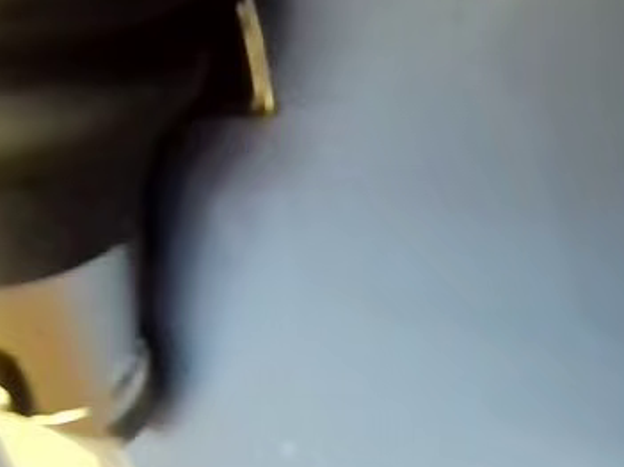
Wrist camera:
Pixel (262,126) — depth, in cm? That's 9.5 centimeters.
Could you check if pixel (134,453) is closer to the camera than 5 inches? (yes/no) No
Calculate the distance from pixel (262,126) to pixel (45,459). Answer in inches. Roughly 4.9 inches in a straight line.
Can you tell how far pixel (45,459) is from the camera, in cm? 16.2 centimeters, roughly.
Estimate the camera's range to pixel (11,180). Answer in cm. It's about 8.7 centimeters away.
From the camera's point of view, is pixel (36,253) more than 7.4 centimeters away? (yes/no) Yes
